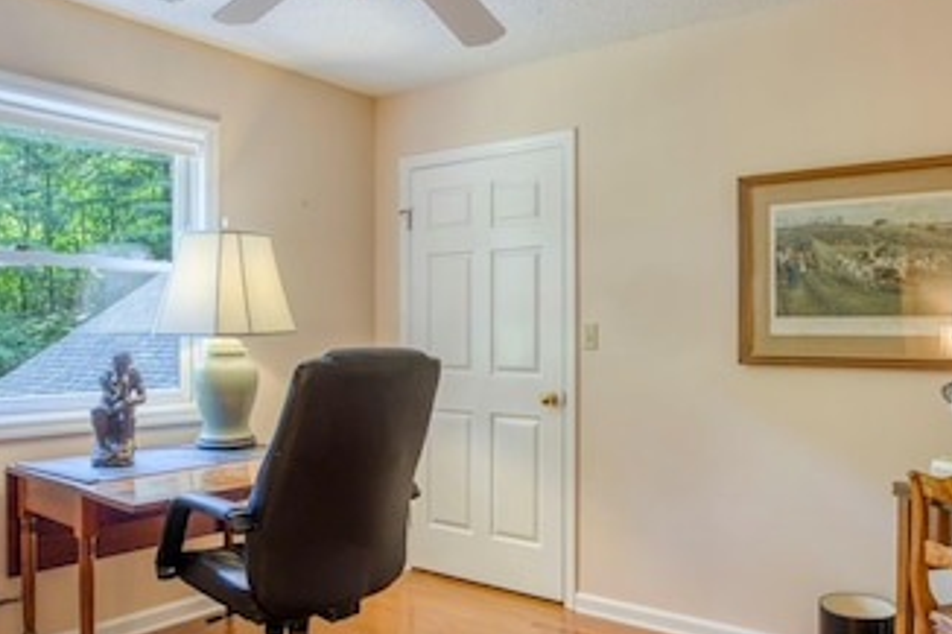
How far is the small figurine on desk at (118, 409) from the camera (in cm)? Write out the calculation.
Opposite edges: (128, 352), (104, 468)
Real size ~ 39.7 cm
Apparent size = sqrt((128 - 104)**2 + (468 - 352)**2) = 118 px
Focal length ~ 820 px
Depth = focal length * real size / apparent size = 820 * 39.7 / 118 = 275.9 cm
